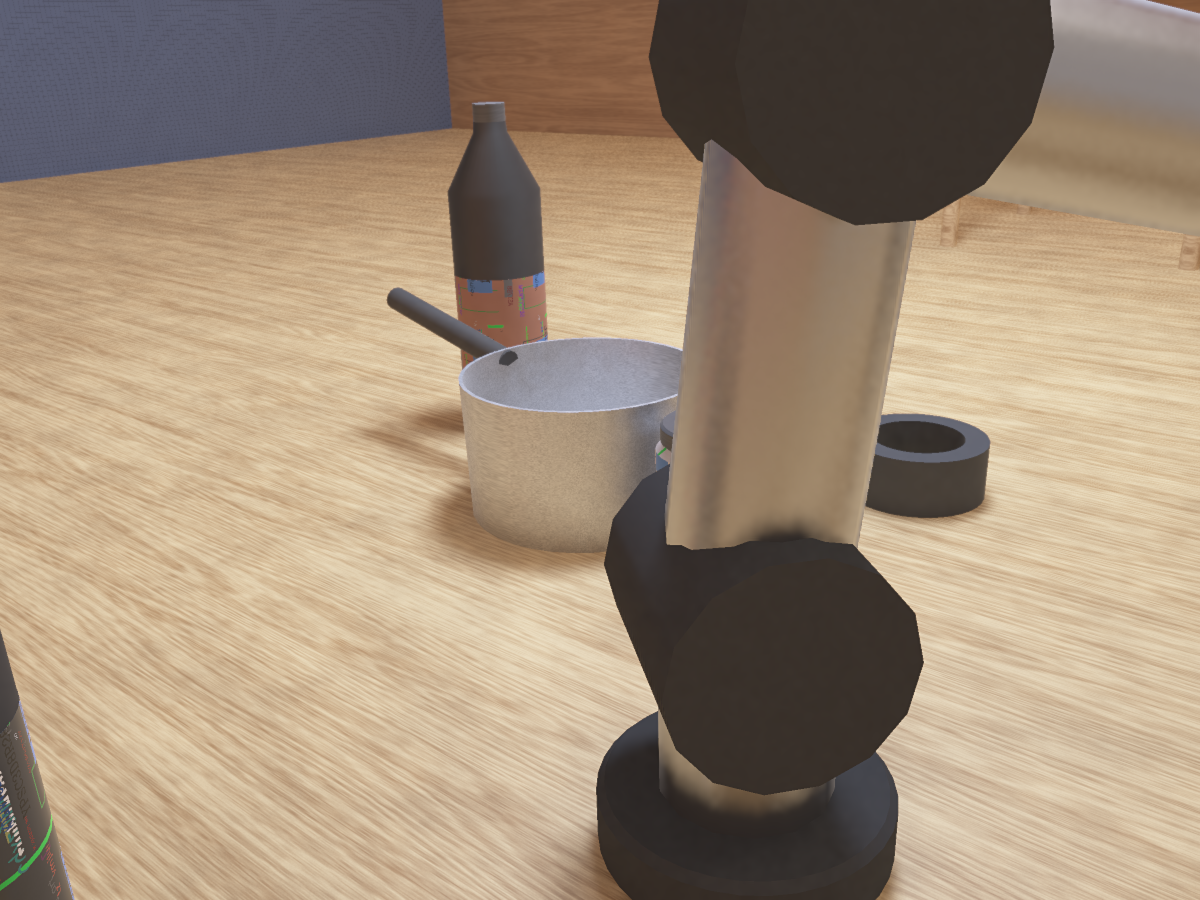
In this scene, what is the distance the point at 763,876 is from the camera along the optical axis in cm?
45.3

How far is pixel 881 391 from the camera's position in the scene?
423mm

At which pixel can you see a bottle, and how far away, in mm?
(497, 236), 987 mm

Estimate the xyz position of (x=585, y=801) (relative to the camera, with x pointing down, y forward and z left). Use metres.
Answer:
(0.182, 0.553, 0.008)

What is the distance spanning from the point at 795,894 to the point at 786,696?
0.300 ft

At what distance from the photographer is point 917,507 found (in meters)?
0.85

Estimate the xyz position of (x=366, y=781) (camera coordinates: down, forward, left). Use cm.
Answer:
(17.8, 57.3, 12.5)

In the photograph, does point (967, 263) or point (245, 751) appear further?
point (967, 263)

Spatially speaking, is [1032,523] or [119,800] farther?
[1032,523]

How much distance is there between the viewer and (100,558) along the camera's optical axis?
2.730 feet

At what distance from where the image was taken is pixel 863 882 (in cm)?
46.6

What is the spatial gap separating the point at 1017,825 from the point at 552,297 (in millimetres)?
1180

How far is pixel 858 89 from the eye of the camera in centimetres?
34.5

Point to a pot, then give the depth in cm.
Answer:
[555,454], 78.5 cm

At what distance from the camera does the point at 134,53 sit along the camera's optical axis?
340.4 cm

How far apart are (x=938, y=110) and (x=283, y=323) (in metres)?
1.28

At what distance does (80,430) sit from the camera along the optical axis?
1.11 m

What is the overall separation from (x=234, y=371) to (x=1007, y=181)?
1069 mm

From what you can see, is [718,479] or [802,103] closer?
[802,103]
